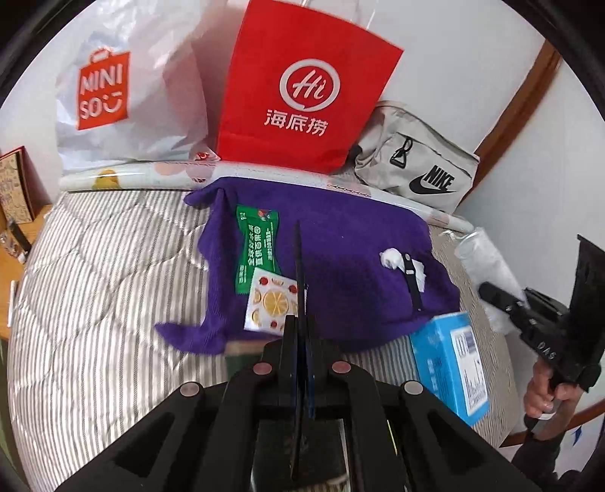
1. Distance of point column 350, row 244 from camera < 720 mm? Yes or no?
Yes
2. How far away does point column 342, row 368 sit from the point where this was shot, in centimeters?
7.6
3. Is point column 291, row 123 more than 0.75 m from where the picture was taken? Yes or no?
No
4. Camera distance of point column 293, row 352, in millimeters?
86
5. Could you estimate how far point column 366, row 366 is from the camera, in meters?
0.240
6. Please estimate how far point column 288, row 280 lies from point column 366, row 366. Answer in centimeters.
13.4
